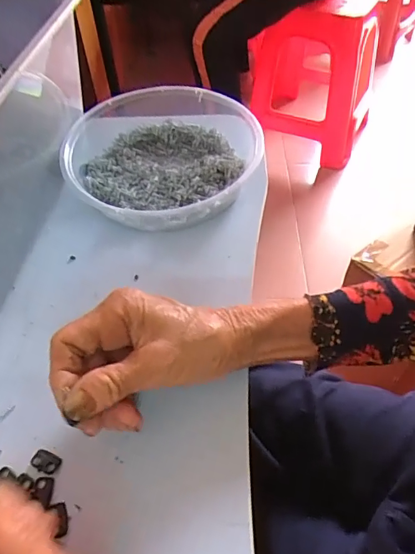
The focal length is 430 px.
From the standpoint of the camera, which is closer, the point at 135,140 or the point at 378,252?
the point at 135,140

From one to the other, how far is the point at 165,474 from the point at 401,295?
0.636 ft

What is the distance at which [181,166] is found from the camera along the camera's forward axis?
43.9 cm

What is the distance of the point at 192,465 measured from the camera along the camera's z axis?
273 millimetres

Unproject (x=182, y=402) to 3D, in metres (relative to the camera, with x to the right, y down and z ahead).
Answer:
(-0.017, 0.085, 0.294)

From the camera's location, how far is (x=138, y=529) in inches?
9.86

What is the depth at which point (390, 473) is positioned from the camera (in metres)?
0.389

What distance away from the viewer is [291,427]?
0.419 m

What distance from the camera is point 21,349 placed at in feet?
1.077

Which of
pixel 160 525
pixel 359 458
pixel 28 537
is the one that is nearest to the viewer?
pixel 28 537

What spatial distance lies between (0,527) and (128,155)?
1.161 feet

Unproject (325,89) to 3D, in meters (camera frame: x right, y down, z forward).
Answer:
(0.494, -0.782, 1.809)

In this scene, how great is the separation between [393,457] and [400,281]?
19.0cm

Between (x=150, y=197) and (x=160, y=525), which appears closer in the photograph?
(x=160, y=525)

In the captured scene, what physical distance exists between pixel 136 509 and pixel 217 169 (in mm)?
293

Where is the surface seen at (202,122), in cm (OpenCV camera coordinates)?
(-0.6, -16.6, 46.5)

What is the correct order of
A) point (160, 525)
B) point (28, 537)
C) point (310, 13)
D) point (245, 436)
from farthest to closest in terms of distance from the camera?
point (310, 13) → point (245, 436) → point (160, 525) → point (28, 537)

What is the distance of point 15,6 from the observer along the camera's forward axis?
40.2 centimetres

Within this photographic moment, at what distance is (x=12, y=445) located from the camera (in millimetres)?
285

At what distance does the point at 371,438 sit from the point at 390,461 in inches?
0.94

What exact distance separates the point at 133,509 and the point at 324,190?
59.13 inches

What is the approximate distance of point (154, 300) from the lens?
0.272 meters

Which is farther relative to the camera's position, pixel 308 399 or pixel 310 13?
pixel 310 13
